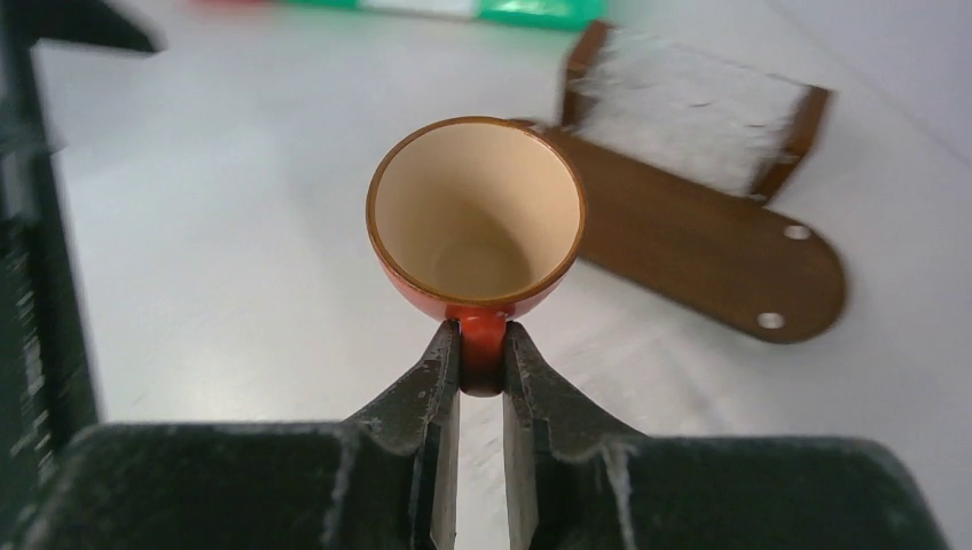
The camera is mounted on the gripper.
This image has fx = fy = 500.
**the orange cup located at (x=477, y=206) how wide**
Around 5.8 cm

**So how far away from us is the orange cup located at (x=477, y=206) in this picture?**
Around 15.9 cm

